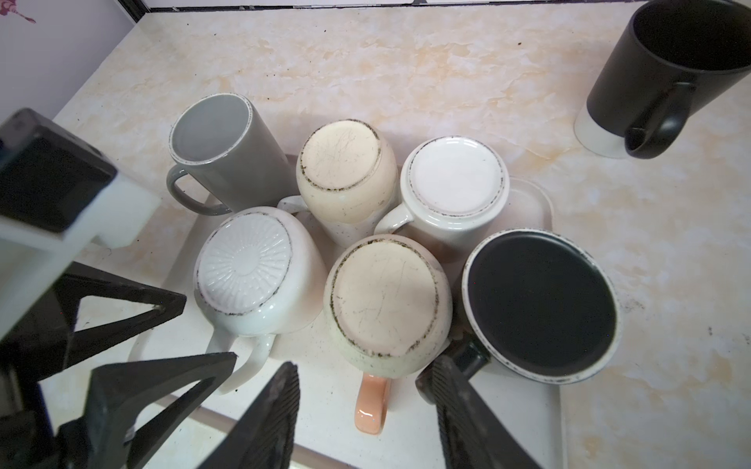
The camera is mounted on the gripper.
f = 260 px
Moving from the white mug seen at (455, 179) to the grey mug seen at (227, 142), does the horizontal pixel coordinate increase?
No
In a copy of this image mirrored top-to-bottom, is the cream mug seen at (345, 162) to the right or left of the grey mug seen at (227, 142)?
Right
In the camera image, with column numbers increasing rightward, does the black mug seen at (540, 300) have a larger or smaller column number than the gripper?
Larger
